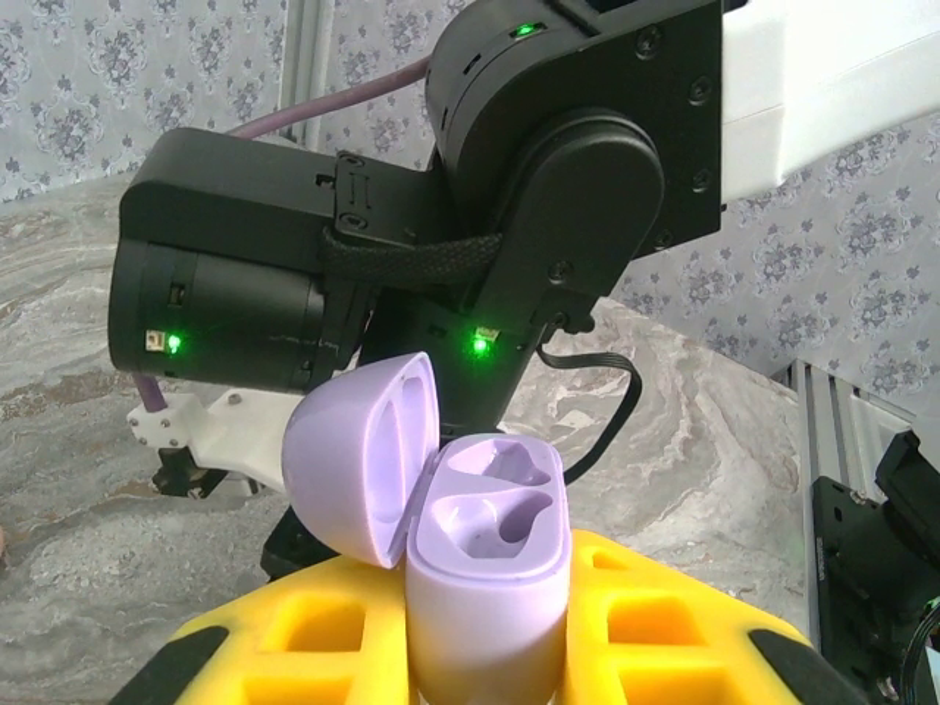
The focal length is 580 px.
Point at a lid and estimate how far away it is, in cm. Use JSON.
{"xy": [360, 436], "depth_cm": 6.5}
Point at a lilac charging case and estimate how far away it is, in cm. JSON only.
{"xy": [475, 513], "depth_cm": 7.4}
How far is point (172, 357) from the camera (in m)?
0.15
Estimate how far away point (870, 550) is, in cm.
38.7
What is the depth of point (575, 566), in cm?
7.5
